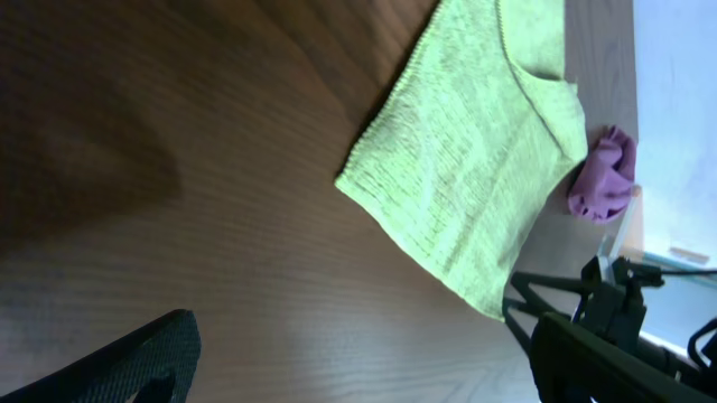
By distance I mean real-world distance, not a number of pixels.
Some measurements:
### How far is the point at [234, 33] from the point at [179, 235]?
7.3 cm

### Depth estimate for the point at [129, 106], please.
10.7 cm

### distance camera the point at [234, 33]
12.3 cm

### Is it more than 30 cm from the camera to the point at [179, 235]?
no

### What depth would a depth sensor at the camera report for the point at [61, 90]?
9.5 cm

